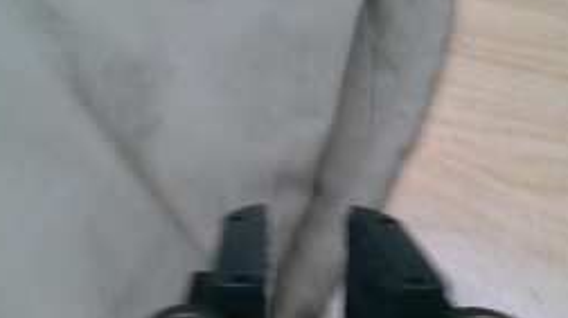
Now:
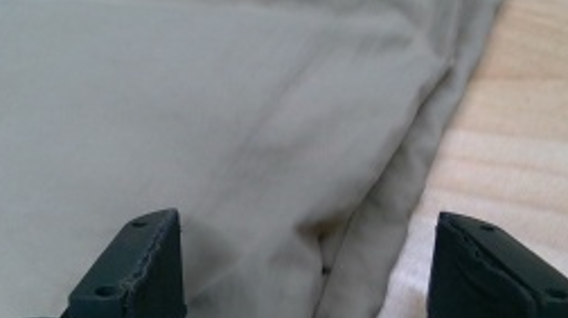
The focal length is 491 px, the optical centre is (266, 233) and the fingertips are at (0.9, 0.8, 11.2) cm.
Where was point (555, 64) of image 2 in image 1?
[461, 215]
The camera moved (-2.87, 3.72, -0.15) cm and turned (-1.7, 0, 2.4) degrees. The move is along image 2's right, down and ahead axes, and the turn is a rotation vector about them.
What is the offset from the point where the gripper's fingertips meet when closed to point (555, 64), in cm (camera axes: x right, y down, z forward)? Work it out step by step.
Same point in image 1: (461, 215)
Lens distortion: small
Corrected for the turn = (461, 215) rotated by (1.7, 0, -2.4) degrees = (460, 192)
Disparity in y = 192 - 64 = 128 px
Pixels from centre = 192 - 233 = -41 px
Depth = (focal length * move down - pixels from centre * move ahead) / disparity = (491 * 3.72 - (-41) * (-0.15)) / 128 = (1826.52 - 6.15) / 128 = 1820.37 / 128 = 14.2 cm
Right of the camera: about 8.5 cm
Down from the camera: about -5.0 cm
From the fingertips = (right, down, depth) - fingertips = (8.5, -5.0, 14.2) - (0.9, 0.8, 11.2) = (7.6, -5.8, 3.0) cm
Between the fingers? no
